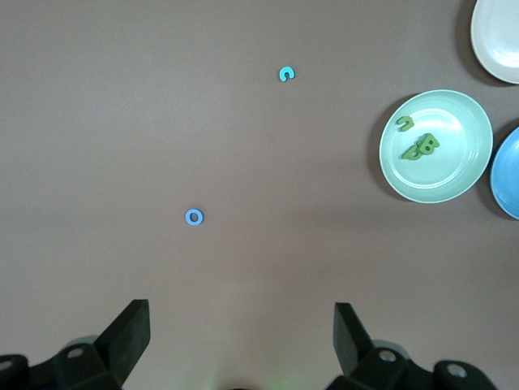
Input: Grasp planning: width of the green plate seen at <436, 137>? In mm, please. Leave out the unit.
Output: 195
